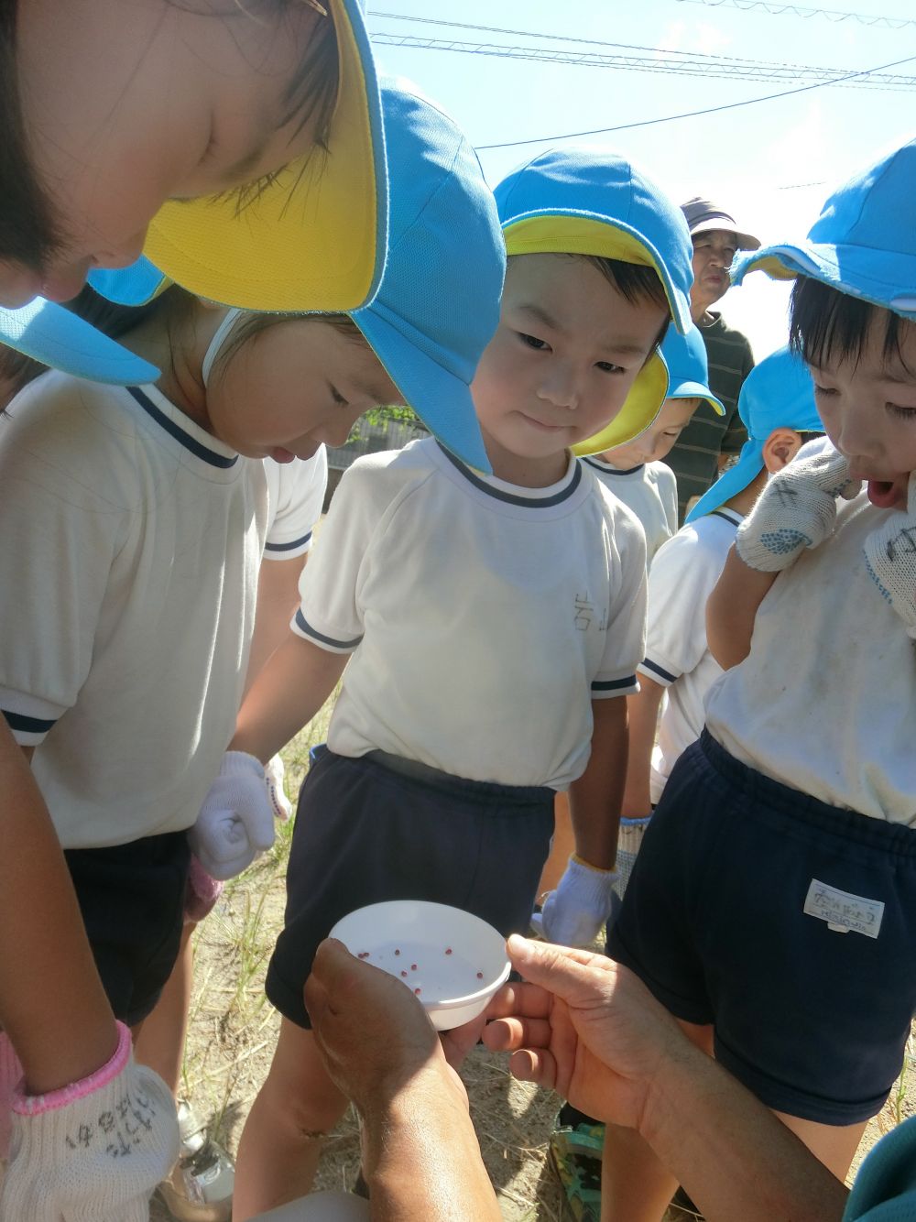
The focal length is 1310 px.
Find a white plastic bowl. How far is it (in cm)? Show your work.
Location: (431, 954)
Opposite edges: (348, 914), (498, 987)
Size in the image = sqrt((498 - 348)^2 + (987 - 914)^2) = 167 px
True size ≈ 12.0 cm
Depth = focal length * true size / size in the image = 1310 * 12.0 / 167 = 94.1 cm
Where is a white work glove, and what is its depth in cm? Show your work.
Location: (234, 818)
Opposite edges: (219, 878), (249, 756)
Size in the image = sqrt((249 - 219)^2 + (878 - 756)^2) = 126 px
True size ≈ 9.7 cm
Depth = focal length * true size / size in the image = 1310 * 9.7 / 126 = 100.8 cm
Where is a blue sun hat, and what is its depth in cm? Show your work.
Location: (435, 271)
Opposite edges: (409, 84), (461, 458)
Size in the image = sqrt((461 - 409)^2 + (458 - 84)^2) = 378 px
True size ≈ 24.0 cm
Depth = focal length * true size / size in the image = 1310 * 24.0 / 378 = 83.2 cm
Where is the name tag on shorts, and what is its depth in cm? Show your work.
Location: (845, 910)
Opposite edges: (806, 896), (879, 922)
Size in the image = sqrt((879 - 806)^2 + (922 - 896)^2) = 77 px
True size ≈ 5.6 cm
Depth = focal length * true size / size in the image = 1310 * 5.6 / 77 = 95.3 cm
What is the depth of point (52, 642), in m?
0.80
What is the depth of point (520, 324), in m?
1.04
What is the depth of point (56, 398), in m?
0.82
